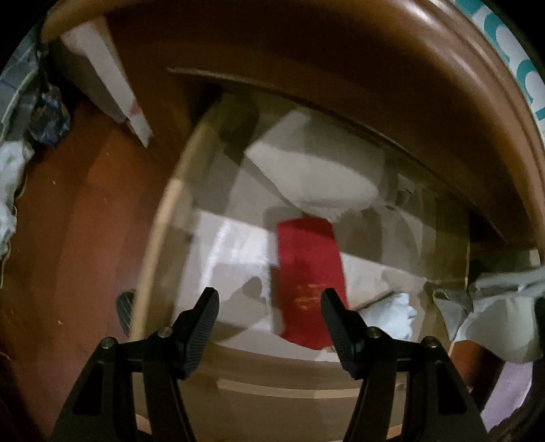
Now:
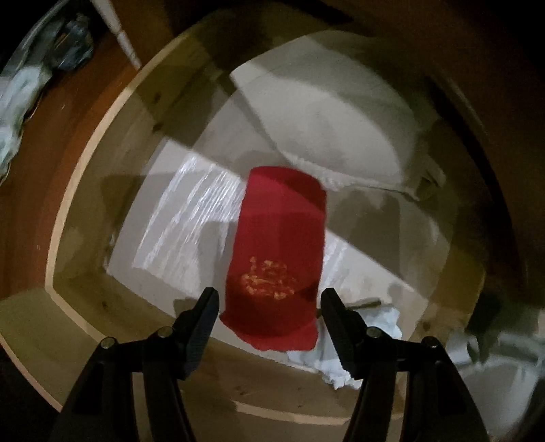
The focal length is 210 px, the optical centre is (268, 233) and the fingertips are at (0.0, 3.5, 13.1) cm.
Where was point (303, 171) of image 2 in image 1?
[313, 215]
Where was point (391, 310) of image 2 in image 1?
[402, 295]
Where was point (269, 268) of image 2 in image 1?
[308, 290]
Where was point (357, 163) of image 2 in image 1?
[347, 197]
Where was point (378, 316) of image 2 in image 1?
[394, 301]
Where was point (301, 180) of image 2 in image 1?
[313, 222]
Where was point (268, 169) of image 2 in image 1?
[289, 220]
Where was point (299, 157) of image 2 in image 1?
[307, 205]
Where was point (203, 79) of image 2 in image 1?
[219, 157]
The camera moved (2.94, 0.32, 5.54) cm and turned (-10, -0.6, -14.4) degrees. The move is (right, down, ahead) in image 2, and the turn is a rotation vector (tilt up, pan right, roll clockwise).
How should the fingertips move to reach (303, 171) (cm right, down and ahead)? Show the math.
In image 1: (313, 215)
Lens distortion: small
Without the rotation = (313, 215) rotated by (10, 0.6, 14.4) degrees = (324, 190)
Disparity in x = 324 - 303 = 21 px
Pixels from centre = 324 - 268 = 56 px
Depth = (focal length * move right - pixels from centre * move ahead) / disparity = (210 * 2.94 - 56 * 5.54) / 21 = (617.4 - 310.24) / 21 = 307.16 / 21 = 14.6 cm
Right of the camera ≈ 2.5 cm
Down from the camera ≈ -4.6 cm
From the fingertips = (right, down, depth) - fingertips = (2.5, -4.6, 14.6) - (0.0, 3.5, 13.1) = (2.5, -8.1, 1.5) cm
Between the fingers? no
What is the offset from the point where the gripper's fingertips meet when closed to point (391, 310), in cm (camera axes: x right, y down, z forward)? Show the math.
In image 1: (402, 295)
Lens distortion: too large to triangulate
Estimated depth ≈ 16.4 cm
Right of the camera ≈ 11.6 cm
Down from the camera ≈ 7.2 cm
From the fingertips = (right, down, depth) - fingertips = (11.6, 7.2, 16.4) - (0.0, 3.5, 13.1) = (11.6, 3.7, 3.3) cm
Between the fingers? no
